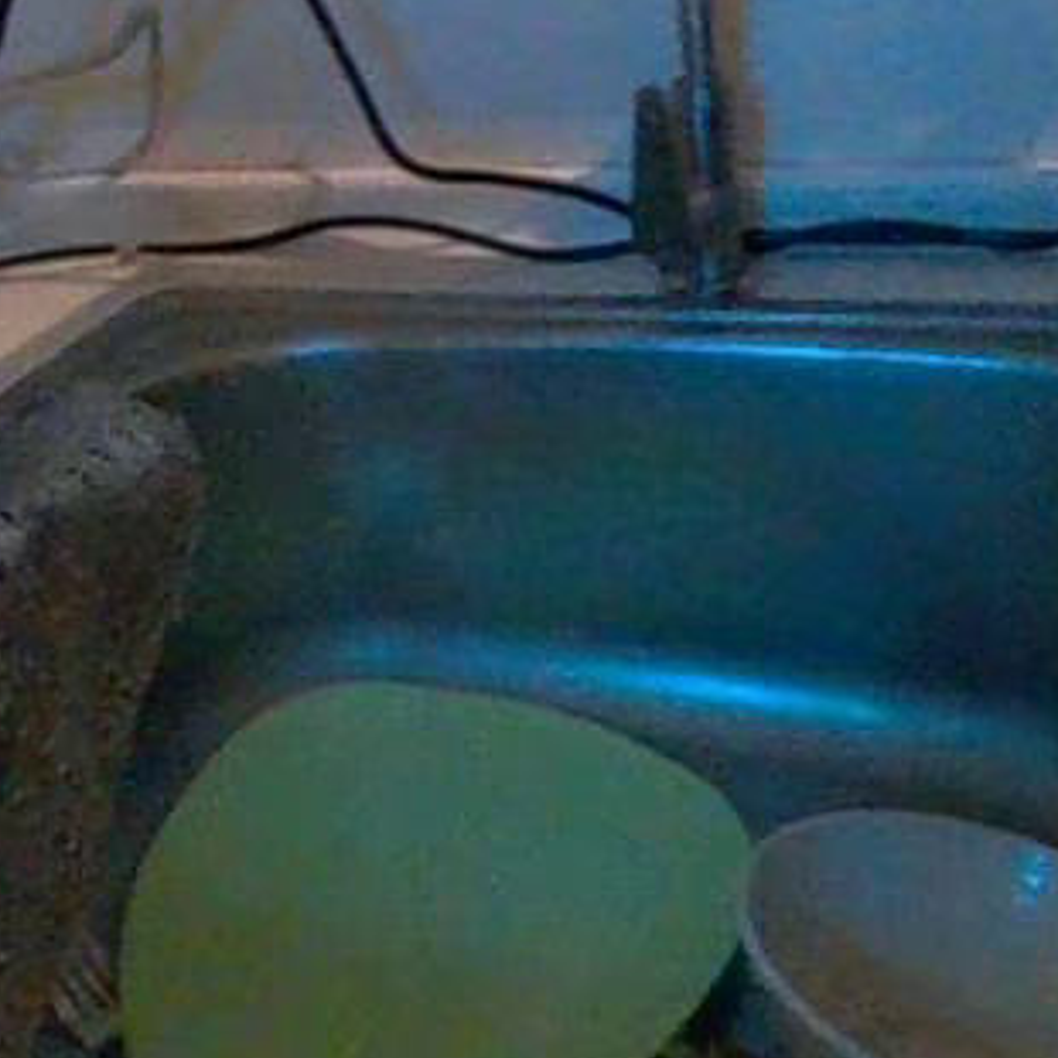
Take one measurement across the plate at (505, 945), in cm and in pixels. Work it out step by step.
Real size ≈ 21.6 cm
Endpoints: (136, 878), (713, 983)
Size in pixels = √((713 − 136)² + (983 − 878)²) = 586 px
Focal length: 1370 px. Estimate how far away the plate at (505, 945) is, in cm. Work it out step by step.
Depth = focal length × real size ÷ size in pixels = 1370 × 21.6 ÷ 586 = 50.5 cm
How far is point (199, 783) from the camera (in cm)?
54.8
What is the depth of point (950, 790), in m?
0.503
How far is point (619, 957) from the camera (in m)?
0.459
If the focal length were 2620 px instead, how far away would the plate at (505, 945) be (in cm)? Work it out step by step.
Depth = focal length × real size ÷ size in pixels = 2620 × 21.6 ÷ 586 = 96.6 cm
